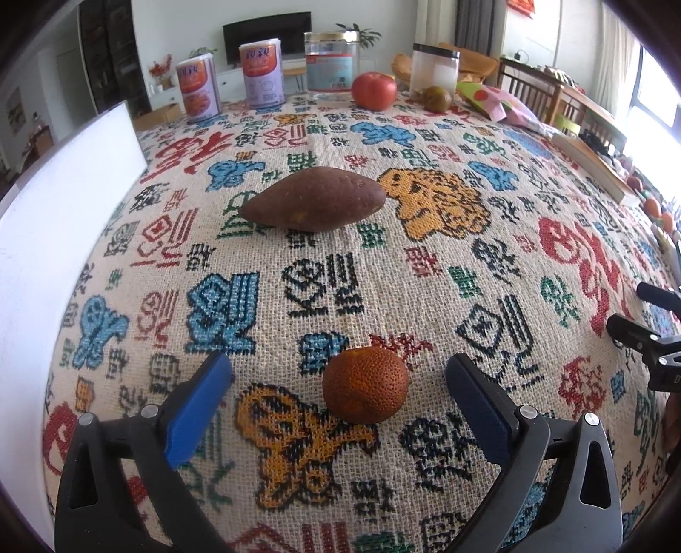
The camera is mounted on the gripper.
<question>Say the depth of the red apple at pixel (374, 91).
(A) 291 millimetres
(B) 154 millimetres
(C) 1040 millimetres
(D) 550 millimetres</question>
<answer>A</answer>
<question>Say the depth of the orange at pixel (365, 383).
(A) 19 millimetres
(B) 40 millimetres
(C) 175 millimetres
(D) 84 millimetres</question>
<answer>D</answer>
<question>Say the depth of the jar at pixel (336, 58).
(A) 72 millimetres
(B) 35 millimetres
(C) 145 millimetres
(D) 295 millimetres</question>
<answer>D</answer>
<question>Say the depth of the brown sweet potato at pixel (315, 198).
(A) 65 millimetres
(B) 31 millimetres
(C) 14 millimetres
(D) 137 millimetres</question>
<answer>D</answer>
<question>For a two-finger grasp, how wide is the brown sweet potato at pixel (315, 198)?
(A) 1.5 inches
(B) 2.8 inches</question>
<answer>A</answer>
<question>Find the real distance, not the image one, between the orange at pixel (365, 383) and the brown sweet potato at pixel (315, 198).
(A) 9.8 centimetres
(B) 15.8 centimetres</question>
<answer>A</answer>
